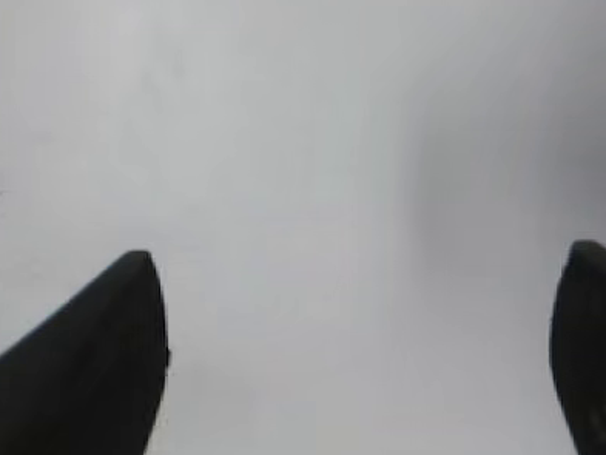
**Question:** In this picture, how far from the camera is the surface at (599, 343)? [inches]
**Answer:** 3.9 inches

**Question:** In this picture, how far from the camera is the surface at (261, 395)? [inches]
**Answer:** 13.0 inches

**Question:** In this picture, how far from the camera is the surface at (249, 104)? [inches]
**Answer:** 11.5 inches

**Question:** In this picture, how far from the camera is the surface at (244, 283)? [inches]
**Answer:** 12.4 inches

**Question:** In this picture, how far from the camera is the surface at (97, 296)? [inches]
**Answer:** 4.1 inches

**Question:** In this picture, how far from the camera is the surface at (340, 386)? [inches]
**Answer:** 12.9 inches

